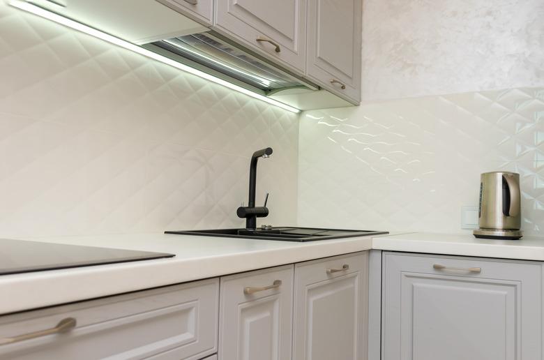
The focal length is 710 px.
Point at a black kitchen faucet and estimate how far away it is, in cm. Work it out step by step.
Pixel: (251, 203)
Edges: (250, 229), (261, 148)
Apparent size = √((261 − 250)² + (229 − 148)²) = 82 px
True size ≈ 27.3 cm
Distance from the camera = focal length × true size / apparent size = 710 × 27.3 / 82 = 236.4 cm
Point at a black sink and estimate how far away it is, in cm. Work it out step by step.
Pixel: (282, 233)
Edges: (167, 233), (386, 233)
Apparent size = 386 − 167 = 219 px
True size ≈ 69.2 cm
Distance from the camera = focal length × true size / apparent size = 710 × 69.2 / 219 = 224.3 cm
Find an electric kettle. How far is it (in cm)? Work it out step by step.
Pixel: (499, 206)
Edges: (499, 238), (500, 171)
Apparent size = √((500 − 499)² + (238 − 171)²) = 67 px
True size ≈ 21.6 cm
Distance from the camera = focal length × true size / apparent size = 710 × 21.6 / 67 = 228.9 cm
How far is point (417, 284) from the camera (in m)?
2.180
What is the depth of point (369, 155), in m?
2.755
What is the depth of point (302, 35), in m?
2.288
